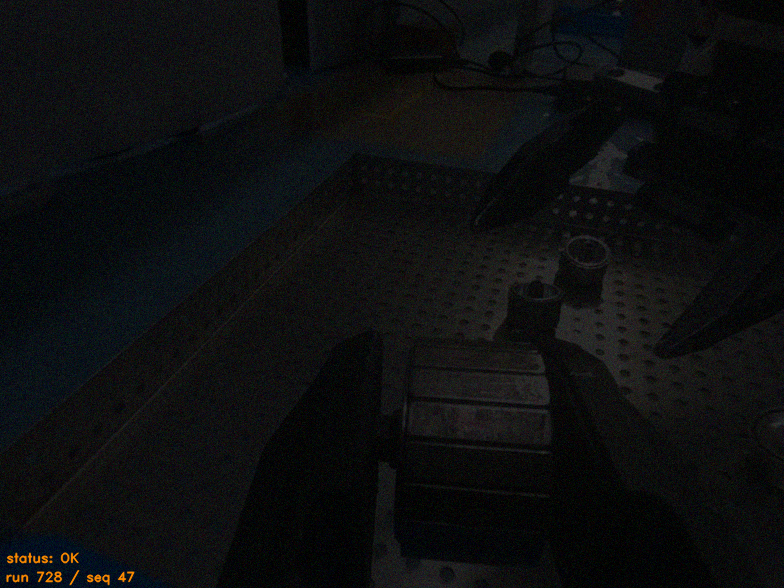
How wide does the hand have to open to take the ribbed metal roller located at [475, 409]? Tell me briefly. About 2.4 cm, judging by the image.
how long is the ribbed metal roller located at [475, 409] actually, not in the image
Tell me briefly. Best guess, 3.6 cm.
